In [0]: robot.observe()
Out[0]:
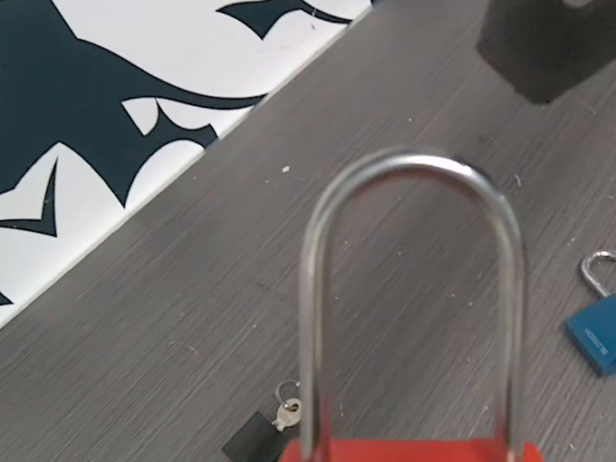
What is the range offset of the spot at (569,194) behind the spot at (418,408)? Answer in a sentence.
Relative to the spot at (418,408), the spot at (569,194) is further back by 0.066 m.

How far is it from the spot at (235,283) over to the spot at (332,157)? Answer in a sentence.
The vector from the spot at (235,283) to the spot at (332,157) has a length of 0.143 m.

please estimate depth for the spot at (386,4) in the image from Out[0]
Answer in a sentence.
From the look of it, the spot at (386,4) in the image from Out[0] is 0.716 m from the camera.

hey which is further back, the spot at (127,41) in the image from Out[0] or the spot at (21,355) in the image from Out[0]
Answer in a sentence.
Between the spot at (21,355) in the image from Out[0] and the spot at (127,41) in the image from Out[0], the one that lies farther from the camera is the spot at (127,41) in the image from Out[0].

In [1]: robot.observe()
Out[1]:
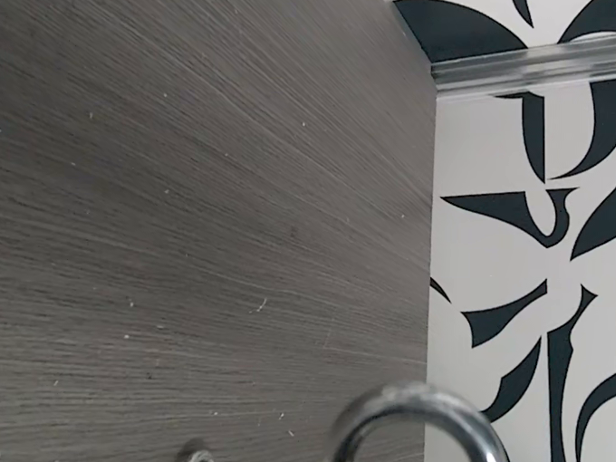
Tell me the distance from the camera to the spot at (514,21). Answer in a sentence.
In this image, the depth of the spot at (514,21) is roughly 0.693 m.

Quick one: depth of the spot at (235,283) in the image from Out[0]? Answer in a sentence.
In camera coordinates, the spot at (235,283) in the image from Out[0] has a depth of 0.474 m.

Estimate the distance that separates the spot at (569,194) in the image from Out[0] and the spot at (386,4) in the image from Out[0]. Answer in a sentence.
Taking depth into account, the spot at (569,194) in the image from Out[0] and the spot at (386,4) in the image from Out[0] are 0.393 m apart.

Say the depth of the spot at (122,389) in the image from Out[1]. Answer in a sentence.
In camera coordinates, the spot at (122,389) in the image from Out[1] has a depth of 0.300 m.

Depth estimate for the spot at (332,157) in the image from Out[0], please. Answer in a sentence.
Looking through the camera, the spot at (332,157) in the image from Out[0] is about 0.543 m away.

